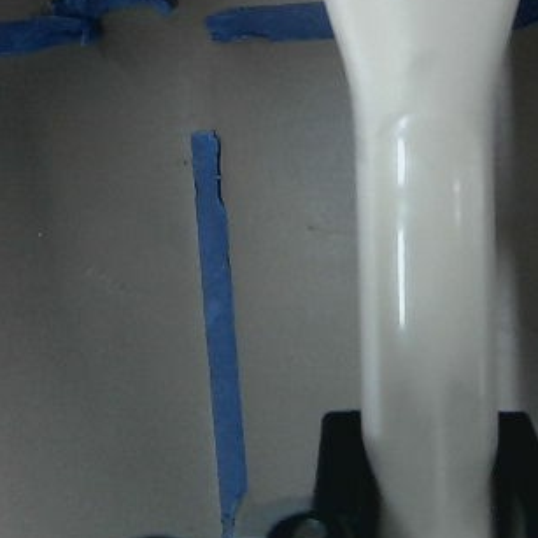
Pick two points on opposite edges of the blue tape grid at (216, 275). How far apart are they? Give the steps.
True span ≈ 12.3 cm
Opposite edges: (205, 131), (235, 517)
Span in pixels = √((235 − 205)² + (517 − 131)²) = 387 px
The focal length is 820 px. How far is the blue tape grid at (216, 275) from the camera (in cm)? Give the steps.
Depth = focal length × true span / span in pixels = 820 × 12.3 / 387 = 26.1 cm
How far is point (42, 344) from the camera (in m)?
0.267
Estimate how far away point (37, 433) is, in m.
0.274
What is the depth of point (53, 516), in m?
0.278
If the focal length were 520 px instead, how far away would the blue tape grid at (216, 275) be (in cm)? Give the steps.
Depth = focal length × true span / span in pixels = 520 × 12.3 / 387 = 16.5 cm
